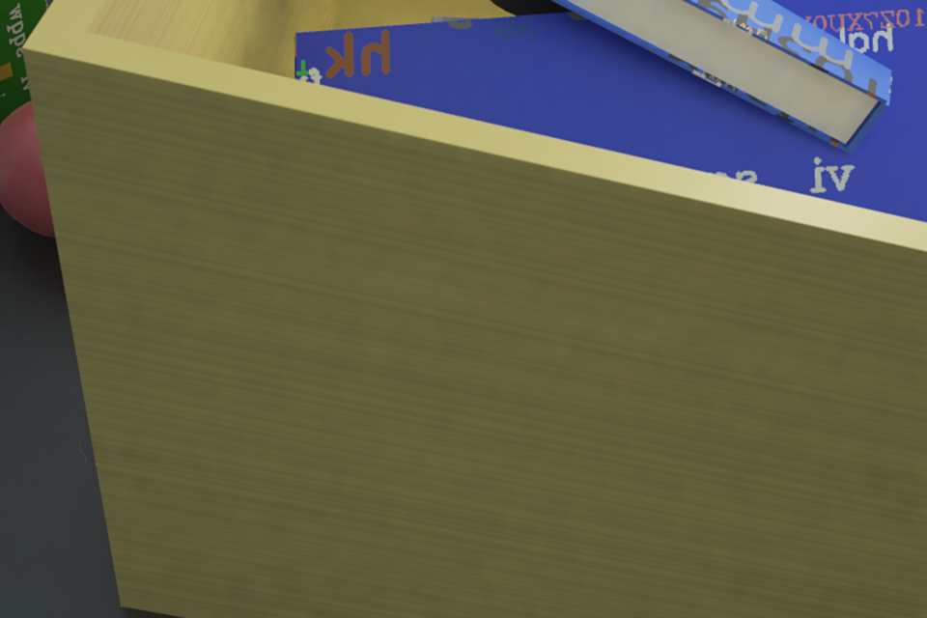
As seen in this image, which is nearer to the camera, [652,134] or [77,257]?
[77,257]

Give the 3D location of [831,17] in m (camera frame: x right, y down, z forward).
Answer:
(0.099, -0.078, 0.262)

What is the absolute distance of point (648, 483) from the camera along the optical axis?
0.23m

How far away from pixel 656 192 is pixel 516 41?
0.423 feet

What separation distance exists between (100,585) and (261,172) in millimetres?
210

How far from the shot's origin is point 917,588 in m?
0.25

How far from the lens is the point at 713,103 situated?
10.44 inches

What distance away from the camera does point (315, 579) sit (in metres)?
0.29

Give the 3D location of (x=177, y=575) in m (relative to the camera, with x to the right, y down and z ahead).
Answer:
(-0.086, 0.080, 0.294)

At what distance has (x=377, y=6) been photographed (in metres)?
0.54

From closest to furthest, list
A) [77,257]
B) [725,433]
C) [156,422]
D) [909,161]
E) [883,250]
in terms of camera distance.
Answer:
[883,250] < [77,257] < [725,433] < [156,422] < [909,161]

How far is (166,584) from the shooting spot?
300 mm

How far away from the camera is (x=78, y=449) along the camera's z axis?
1.141ft

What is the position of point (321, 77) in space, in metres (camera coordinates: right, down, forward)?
(-0.041, -0.066, 0.281)

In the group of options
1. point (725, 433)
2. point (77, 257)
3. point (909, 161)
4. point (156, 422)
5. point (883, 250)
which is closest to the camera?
point (883, 250)

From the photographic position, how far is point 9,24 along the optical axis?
1.283ft

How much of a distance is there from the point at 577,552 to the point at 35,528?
7.37 inches

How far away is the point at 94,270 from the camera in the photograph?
18.9 cm

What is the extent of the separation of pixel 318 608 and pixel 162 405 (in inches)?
4.29

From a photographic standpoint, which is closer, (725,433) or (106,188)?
(106,188)

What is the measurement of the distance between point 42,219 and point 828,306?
303 millimetres

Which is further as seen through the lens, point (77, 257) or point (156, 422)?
point (156, 422)

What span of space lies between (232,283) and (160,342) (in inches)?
1.10
